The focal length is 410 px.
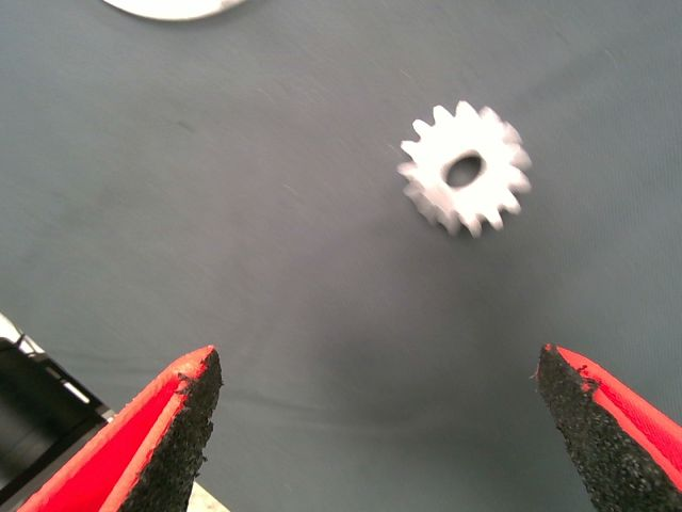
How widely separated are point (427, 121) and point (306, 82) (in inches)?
2.03

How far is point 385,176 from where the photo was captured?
17.1 centimetres

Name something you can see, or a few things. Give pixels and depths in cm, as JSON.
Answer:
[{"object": "gear", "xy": [465, 169], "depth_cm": 15.4}]

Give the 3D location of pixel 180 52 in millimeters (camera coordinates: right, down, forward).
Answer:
(-68, -88, 171)

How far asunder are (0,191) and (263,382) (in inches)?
6.36

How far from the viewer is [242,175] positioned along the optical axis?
18.0 centimetres

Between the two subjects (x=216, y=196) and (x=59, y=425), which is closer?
(x=216, y=196)

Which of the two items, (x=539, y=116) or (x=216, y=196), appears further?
(x=216, y=196)

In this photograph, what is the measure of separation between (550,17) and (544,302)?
109 mm

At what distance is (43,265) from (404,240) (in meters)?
0.183

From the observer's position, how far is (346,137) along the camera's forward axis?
169 mm

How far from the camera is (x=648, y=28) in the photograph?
144mm

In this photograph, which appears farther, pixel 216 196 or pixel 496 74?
pixel 216 196

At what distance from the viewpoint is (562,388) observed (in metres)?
0.086

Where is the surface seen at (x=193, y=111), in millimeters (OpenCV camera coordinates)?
(-65, -66, 176)

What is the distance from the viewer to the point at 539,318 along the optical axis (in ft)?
0.571

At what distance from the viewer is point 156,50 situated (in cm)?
17.1

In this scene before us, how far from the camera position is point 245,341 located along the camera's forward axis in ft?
0.653
